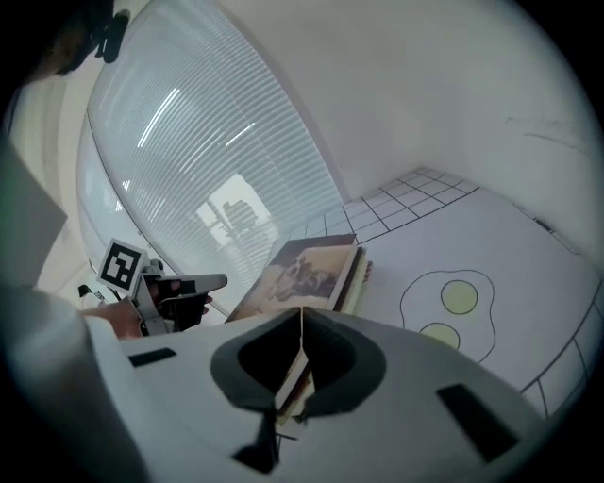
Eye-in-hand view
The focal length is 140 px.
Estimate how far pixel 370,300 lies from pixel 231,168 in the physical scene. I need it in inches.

Best guess: 21.9 inches.

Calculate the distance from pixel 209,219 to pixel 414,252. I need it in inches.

approx 27.4 inches

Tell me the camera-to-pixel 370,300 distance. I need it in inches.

About 7.1 inches.

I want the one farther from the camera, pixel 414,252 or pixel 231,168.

That's pixel 231,168.

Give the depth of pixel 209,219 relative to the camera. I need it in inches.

Close to 21.9 inches.

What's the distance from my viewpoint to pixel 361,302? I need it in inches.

It's roughly 7.2 inches from the lens.

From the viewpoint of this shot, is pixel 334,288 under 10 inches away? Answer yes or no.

yes

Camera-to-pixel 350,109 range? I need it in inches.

12.2 inches or so.

